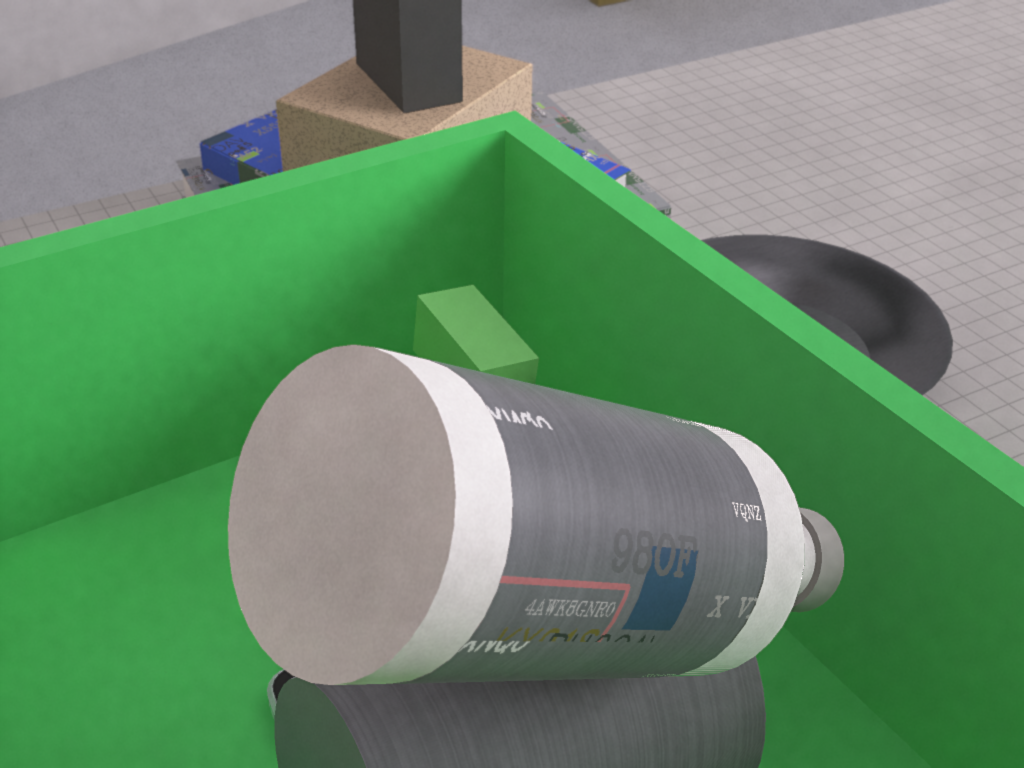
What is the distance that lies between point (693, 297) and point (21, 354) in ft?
0.792

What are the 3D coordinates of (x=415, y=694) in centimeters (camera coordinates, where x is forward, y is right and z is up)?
(33.0, -2.4, -7.8)

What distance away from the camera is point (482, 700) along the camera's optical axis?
0.333 metres

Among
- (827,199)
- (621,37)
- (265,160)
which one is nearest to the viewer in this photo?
(265,160)

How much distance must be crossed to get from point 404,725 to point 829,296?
39.4cm

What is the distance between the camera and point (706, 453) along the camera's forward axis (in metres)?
0.303

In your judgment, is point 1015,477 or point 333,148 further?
point 333,148

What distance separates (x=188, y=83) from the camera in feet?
9.954

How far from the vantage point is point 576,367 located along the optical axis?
554 mm

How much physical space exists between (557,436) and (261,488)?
6.0cm

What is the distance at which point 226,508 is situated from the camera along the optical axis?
529 millimetres

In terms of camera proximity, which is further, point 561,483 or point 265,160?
point 265,160

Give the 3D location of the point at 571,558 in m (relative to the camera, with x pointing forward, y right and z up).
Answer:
(0.253, 0.011, -0.033)

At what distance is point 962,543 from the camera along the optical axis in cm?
38.7

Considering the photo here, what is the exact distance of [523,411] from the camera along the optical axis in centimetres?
25.7

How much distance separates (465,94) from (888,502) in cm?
33.5

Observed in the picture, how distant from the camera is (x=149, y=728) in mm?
442
